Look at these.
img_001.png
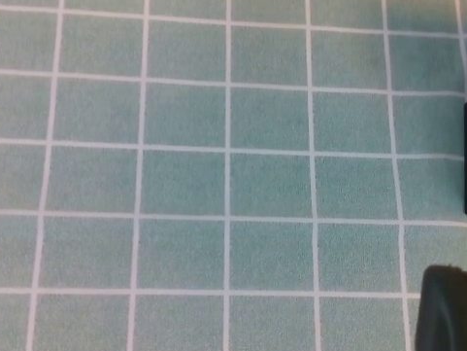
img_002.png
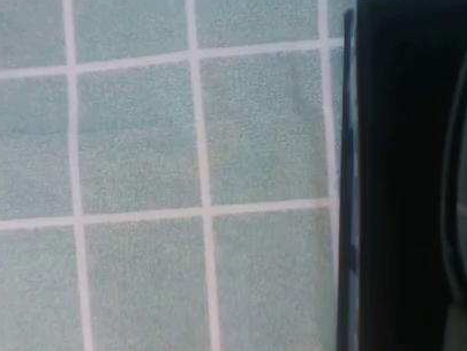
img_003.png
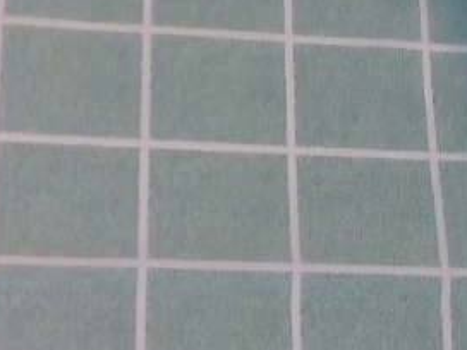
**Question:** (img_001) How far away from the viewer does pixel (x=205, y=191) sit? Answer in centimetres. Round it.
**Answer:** 32

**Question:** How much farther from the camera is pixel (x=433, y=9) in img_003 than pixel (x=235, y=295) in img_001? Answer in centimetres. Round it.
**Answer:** 6

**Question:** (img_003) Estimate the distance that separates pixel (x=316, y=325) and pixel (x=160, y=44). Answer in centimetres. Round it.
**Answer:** 11

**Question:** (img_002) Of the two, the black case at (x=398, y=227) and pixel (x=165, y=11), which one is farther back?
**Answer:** pixel (x=165, y=11)

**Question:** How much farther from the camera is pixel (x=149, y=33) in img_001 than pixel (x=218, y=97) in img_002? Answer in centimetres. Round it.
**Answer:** 14

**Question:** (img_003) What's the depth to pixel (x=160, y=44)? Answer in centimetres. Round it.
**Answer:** 35

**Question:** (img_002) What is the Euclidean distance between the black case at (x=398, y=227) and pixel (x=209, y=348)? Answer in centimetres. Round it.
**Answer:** 7

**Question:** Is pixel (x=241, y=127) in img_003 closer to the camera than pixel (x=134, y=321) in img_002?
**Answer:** no

